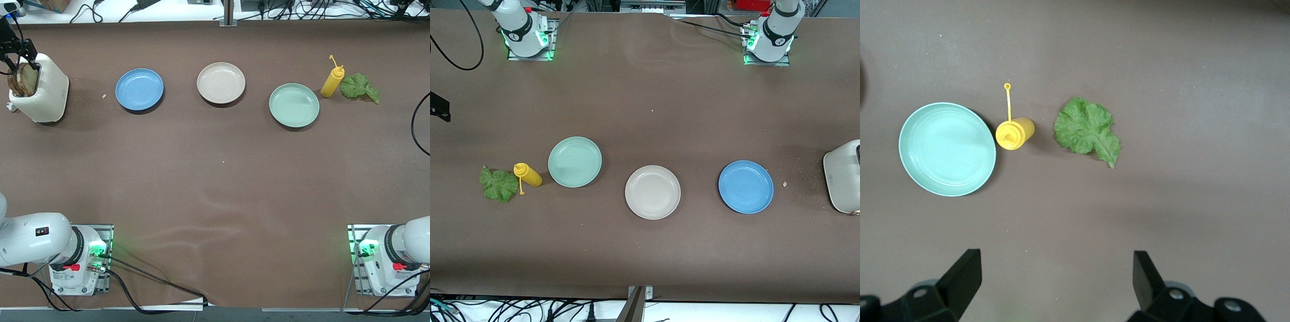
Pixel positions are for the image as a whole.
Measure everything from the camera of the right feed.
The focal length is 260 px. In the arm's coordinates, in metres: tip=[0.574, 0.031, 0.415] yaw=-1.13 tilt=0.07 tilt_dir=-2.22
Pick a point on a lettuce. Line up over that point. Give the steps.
Lettuce: at (1087, 129)
Where the gripper would land: (1063, 156)
Gap right in the image ~ 0.050 m
Gap up in the image ~ 0.061 m
Image right, in the arm's axes = (cos(yaw), sin(yaw)) = (cos(-1.13), sin(-1.13)) = (0.427, -0.904)
Image up, in the arm's axes = (-sin(yaw), cos(yaw)) = (0.904, 0.427)
Move = gap right * image right + gap up * image up = 0.050 * (0.427, -0.904) + 0.061 * (0.904, 0.427) = (0.076, -0.019) m
Target = tip + move = (0.574, 0.031) + (0.076, -0.019) = (0.650, 0.012) m
Distance to move = sqrt(0.076**2 + (-0.019)**2) = 0.078 m
Already lined up (within 0.02 m)? 0.078 >= 0.02, so no
